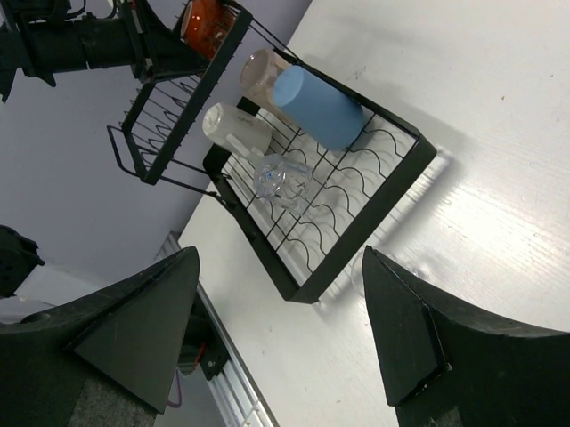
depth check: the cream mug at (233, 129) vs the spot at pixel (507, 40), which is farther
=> cream mug at (233, 129)
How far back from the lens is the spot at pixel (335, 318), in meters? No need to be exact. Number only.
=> 0.51
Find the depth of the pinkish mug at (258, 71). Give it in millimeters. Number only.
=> 546
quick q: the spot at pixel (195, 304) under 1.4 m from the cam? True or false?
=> True
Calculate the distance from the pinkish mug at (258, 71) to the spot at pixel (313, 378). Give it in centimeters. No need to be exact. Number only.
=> 47
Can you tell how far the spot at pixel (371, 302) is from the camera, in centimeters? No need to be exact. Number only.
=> 13
